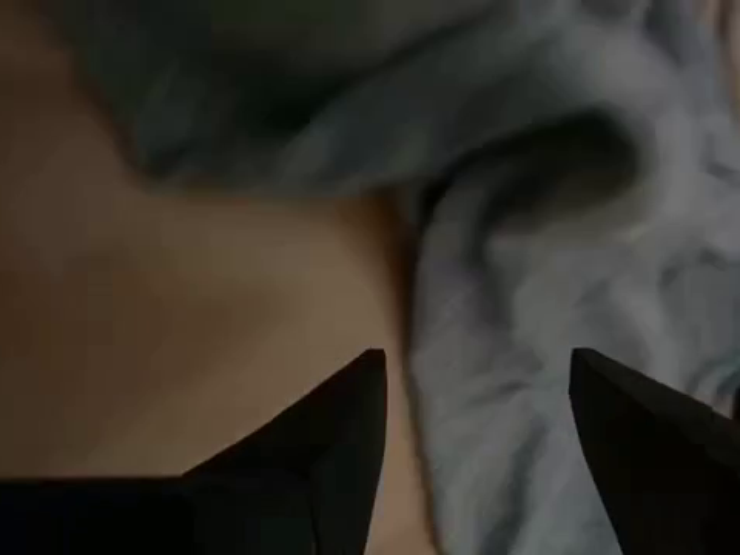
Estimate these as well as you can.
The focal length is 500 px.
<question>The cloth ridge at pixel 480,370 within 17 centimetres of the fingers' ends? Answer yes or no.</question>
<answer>yes</answer>
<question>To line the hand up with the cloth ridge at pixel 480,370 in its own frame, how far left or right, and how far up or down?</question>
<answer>right: 0.5 centimetres, then down: 3.7 centimetres</answer>
